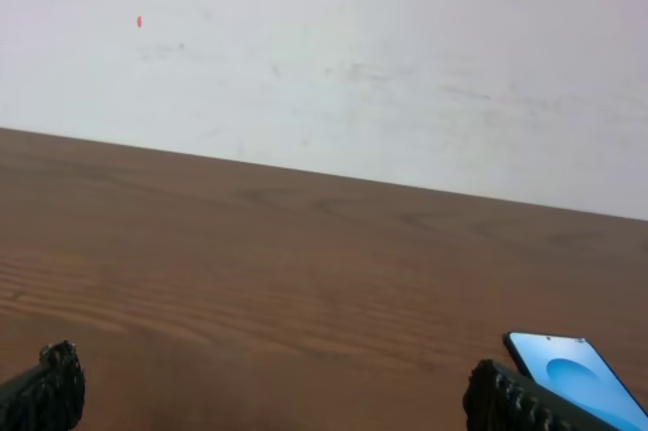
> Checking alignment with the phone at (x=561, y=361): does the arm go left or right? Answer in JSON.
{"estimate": "right"}
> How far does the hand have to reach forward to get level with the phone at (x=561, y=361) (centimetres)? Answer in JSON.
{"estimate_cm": 18.9}
